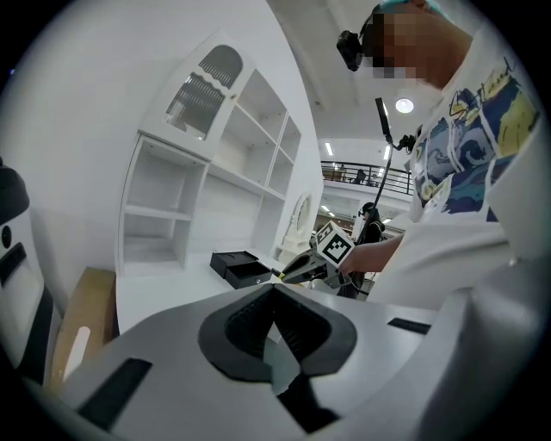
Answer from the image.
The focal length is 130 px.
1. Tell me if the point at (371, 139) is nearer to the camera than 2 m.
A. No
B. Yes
A.
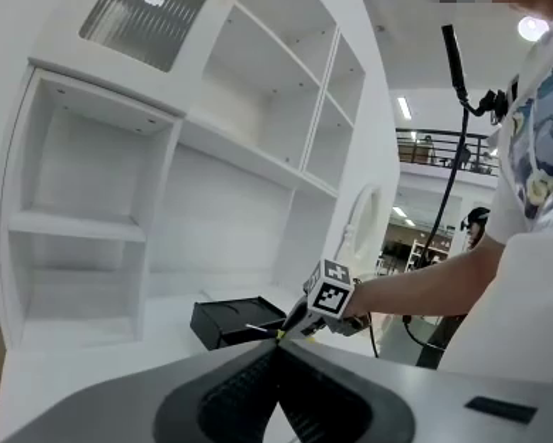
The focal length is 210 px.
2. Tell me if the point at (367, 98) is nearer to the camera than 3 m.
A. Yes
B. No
A.
